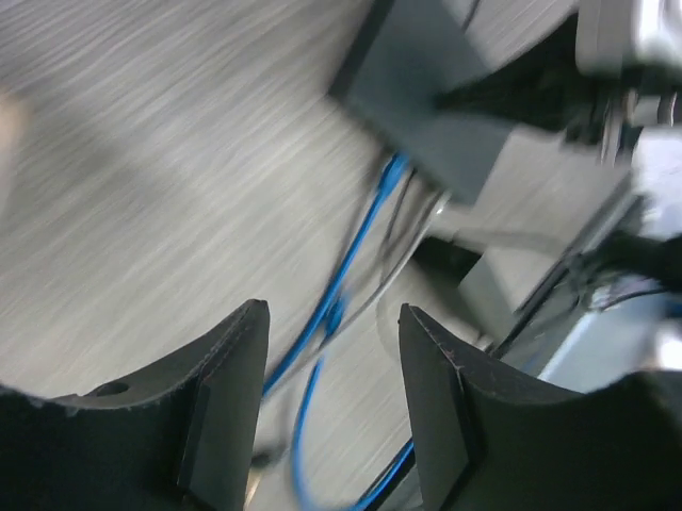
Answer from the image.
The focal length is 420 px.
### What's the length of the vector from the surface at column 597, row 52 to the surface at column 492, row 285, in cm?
around 23.1 cm

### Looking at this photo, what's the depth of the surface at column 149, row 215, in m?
around 0.225 m

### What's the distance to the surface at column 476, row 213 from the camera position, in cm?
around 40.5 cm

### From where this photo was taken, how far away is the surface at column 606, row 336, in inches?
around 28.8 in

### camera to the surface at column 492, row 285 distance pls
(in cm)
around 34.5 cm

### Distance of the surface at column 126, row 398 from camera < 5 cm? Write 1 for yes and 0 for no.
0

